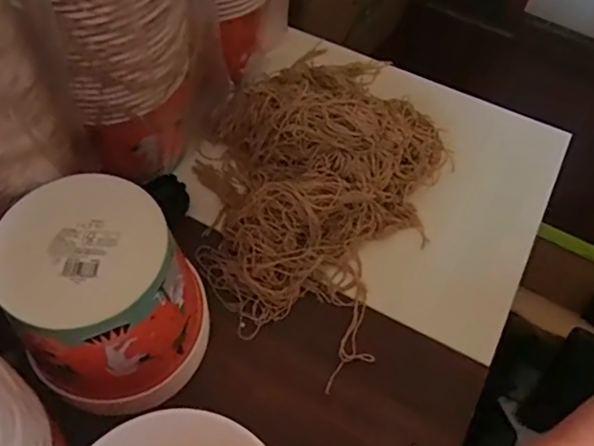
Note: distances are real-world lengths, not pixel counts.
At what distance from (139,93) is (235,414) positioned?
0.305 metres

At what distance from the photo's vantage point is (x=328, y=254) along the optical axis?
0.590 m

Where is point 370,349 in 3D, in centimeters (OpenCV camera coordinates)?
(7.3, 12.5, 55.0)

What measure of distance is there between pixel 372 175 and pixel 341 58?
226 millimetres

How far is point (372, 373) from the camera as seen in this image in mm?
540

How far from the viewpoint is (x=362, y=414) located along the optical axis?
52.0 centimetres

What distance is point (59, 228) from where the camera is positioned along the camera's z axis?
1.372ft

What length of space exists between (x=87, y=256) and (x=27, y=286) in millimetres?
46

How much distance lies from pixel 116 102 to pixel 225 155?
0.610 ft

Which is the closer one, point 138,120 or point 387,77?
point 138,120

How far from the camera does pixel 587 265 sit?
34.88 inches

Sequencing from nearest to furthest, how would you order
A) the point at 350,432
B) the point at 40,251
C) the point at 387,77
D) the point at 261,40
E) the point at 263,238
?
1. the point at 40,251
2. the point at 350,432
3. the point at 263,238
4. the point at 261,40
5. the point at 387,77

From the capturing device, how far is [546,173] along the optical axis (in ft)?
2.293

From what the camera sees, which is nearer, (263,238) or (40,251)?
(40,251)

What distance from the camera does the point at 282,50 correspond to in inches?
29.18

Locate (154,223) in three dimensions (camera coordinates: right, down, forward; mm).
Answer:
(-109, 0, 418)

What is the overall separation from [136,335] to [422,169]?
0.374 m

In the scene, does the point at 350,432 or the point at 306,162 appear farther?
the point at 306,162

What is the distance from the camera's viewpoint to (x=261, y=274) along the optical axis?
56.5cm

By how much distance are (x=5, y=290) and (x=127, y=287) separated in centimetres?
8.3

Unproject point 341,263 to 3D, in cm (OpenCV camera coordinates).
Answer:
(4.6, 4.3, 58.9)

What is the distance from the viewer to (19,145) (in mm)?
389

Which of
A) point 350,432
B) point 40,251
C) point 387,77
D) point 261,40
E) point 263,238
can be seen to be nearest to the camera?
point 40,251
